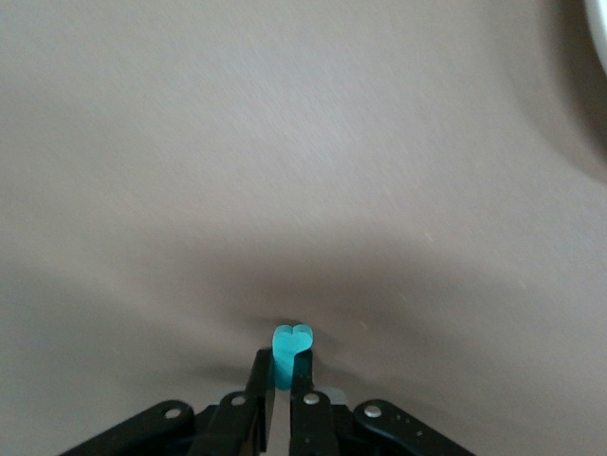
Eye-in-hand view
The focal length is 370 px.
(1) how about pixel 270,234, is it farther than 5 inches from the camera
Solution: Yep
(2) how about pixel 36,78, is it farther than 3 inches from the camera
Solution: Yep
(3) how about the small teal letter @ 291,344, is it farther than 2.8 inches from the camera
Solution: Yep
